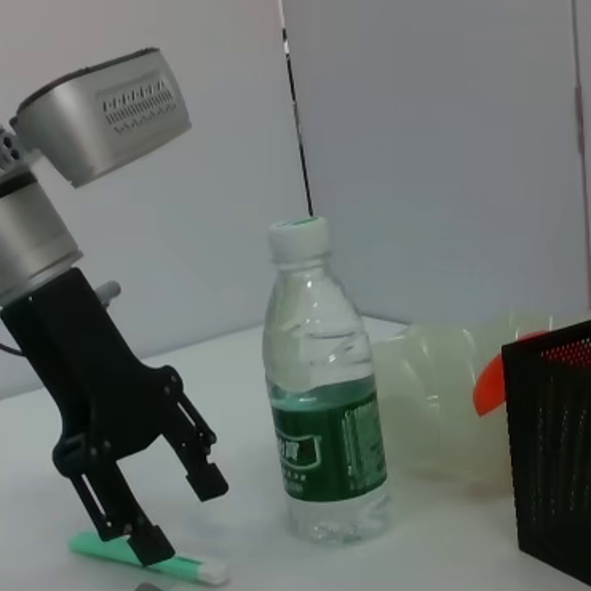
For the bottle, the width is 2.2 in.
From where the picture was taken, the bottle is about 20.3 in away.
